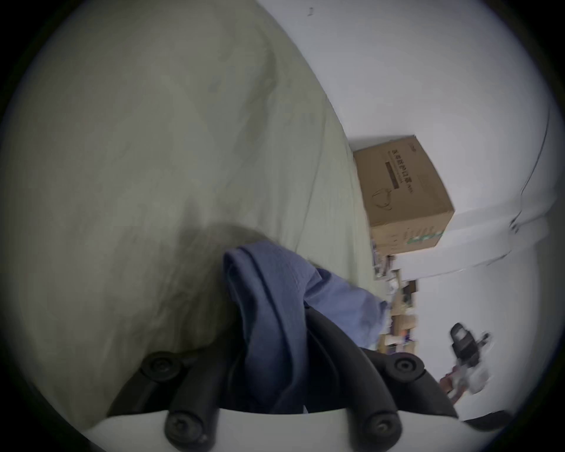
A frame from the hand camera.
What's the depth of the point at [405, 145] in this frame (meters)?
Around 0.815 meters.
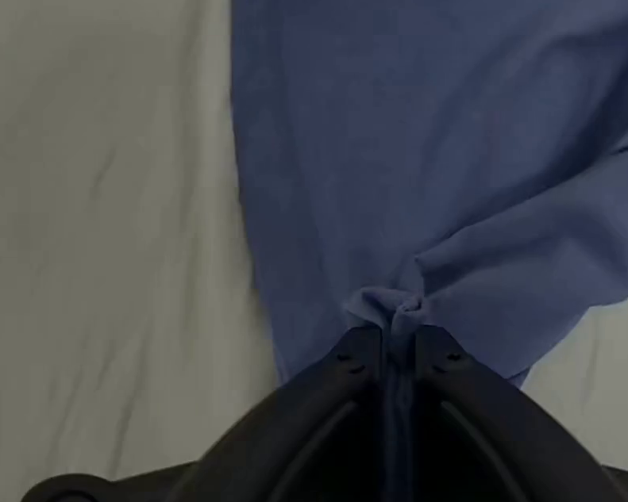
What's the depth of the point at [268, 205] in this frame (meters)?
Around 0.148 meters.
